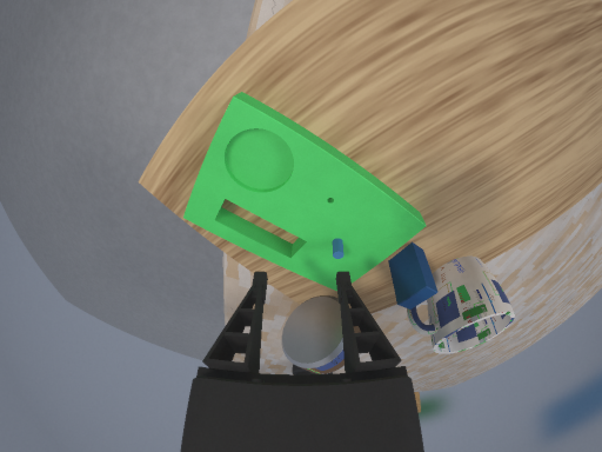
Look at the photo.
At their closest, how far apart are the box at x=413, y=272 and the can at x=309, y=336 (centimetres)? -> 5.4
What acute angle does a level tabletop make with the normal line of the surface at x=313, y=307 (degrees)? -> 0
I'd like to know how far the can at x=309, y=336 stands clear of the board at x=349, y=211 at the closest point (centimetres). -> 1.6
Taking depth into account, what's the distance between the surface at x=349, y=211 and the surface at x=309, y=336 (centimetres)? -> 14.0
